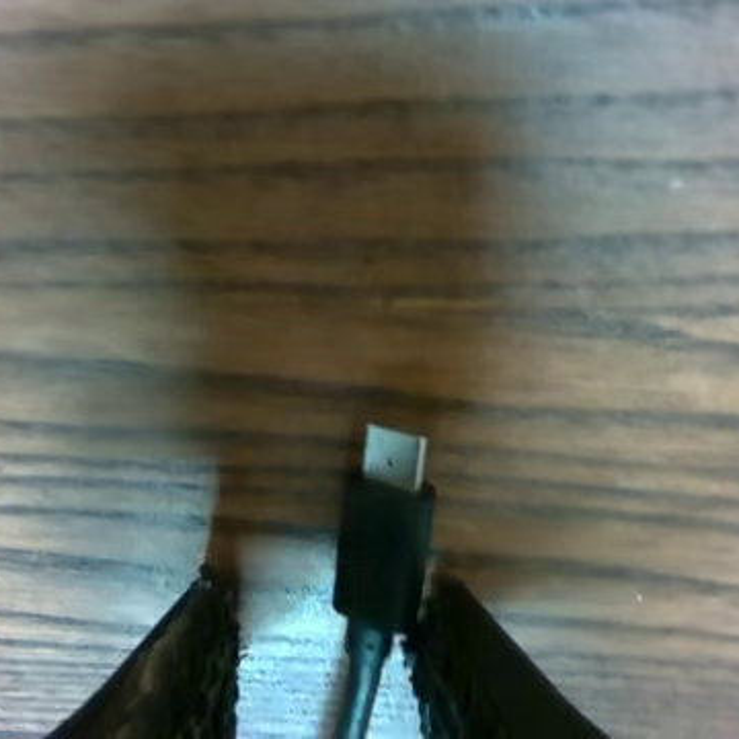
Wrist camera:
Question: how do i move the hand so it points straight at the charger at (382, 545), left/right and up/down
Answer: right by 0.005 metres; up by 0.013 metres

